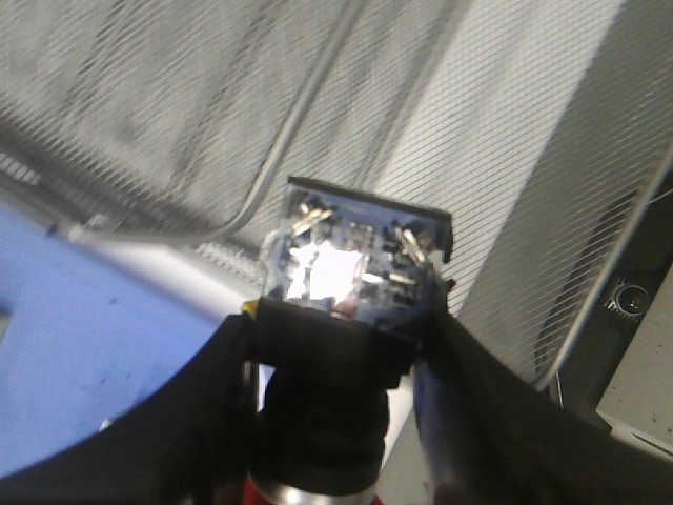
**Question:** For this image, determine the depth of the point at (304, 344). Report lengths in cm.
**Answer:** Maybe 10.6 cm.

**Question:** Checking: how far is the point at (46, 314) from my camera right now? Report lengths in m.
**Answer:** I'd estimate 0.383 m.

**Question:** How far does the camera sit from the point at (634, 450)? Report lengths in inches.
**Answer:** 2.6 in or so.

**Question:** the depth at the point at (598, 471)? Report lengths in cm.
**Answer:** I'd estimate 6.0 cm.

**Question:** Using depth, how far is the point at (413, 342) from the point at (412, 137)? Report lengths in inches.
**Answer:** Best guess: 10.2 in.

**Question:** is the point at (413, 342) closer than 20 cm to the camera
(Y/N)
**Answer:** Y

